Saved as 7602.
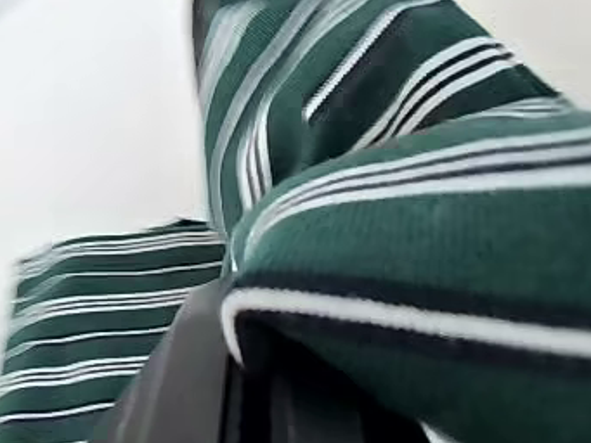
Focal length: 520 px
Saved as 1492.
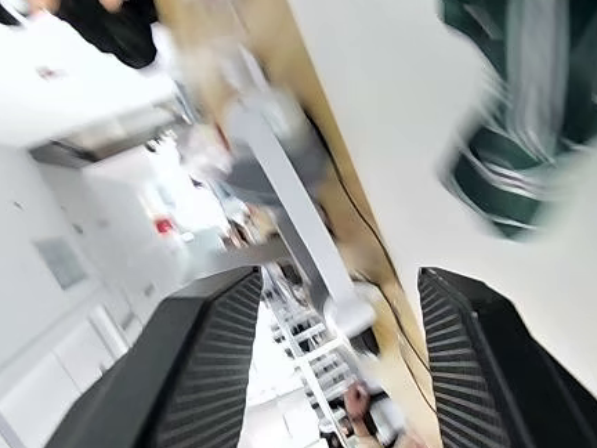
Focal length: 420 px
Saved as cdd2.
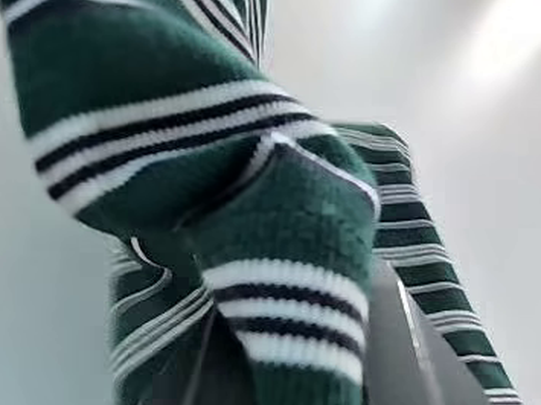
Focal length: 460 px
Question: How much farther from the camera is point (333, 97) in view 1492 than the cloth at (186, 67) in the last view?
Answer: 30.6 centimetres

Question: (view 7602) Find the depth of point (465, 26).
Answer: 11.3 centimetres

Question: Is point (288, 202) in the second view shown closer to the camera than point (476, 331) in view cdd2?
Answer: No

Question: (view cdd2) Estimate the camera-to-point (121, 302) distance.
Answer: 16.8 centimetres

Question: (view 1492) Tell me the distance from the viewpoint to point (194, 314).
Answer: 7.2 centimetres

